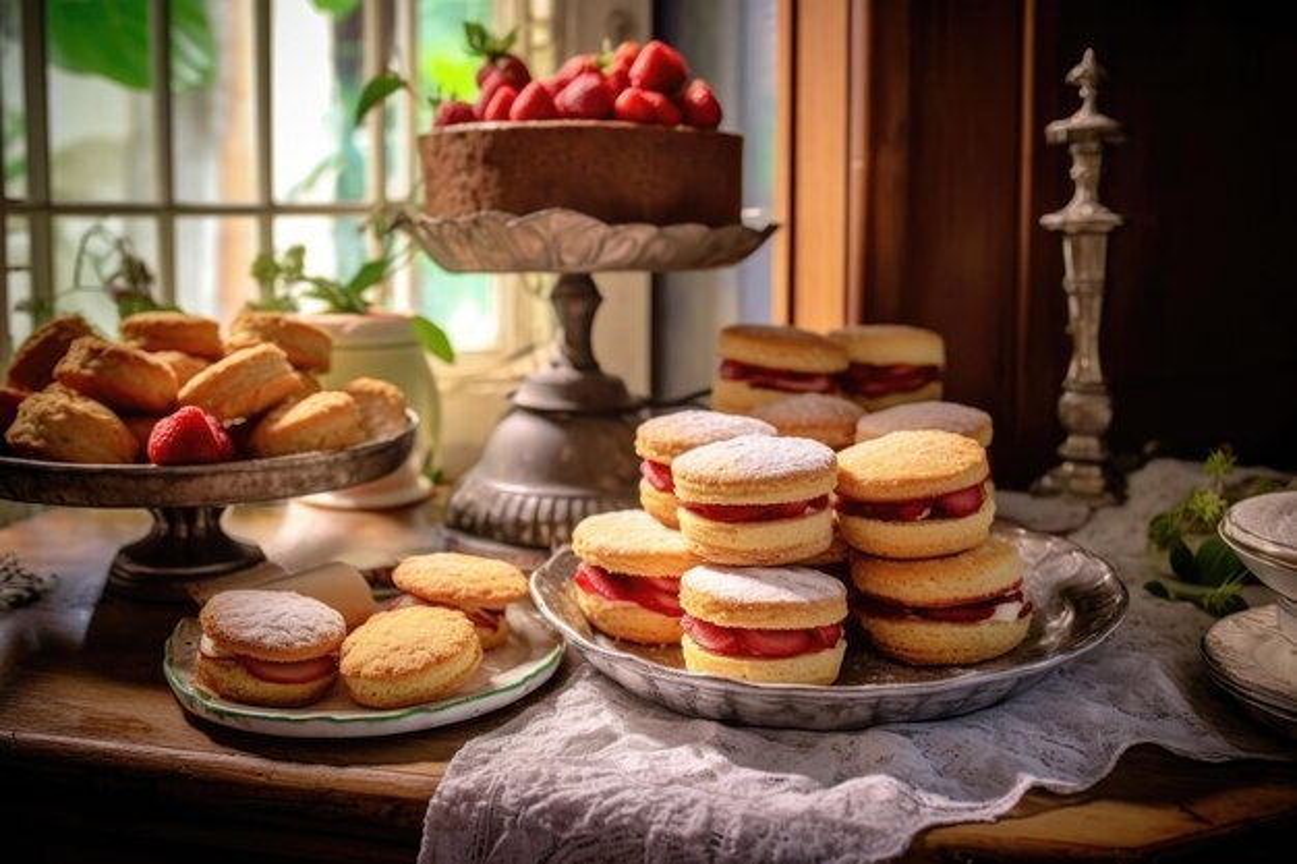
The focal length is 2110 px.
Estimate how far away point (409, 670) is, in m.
0.85
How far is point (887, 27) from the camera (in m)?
1.21
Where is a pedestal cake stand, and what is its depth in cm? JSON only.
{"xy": [574, 392], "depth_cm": 117.1}
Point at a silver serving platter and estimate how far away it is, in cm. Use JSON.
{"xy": [867, 674], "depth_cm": 89.1}
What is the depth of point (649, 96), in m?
1.11
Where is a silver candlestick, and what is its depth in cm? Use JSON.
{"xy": [1086, 301], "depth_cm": 117.6}
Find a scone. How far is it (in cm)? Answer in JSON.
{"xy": [945, 603], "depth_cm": 88.4}
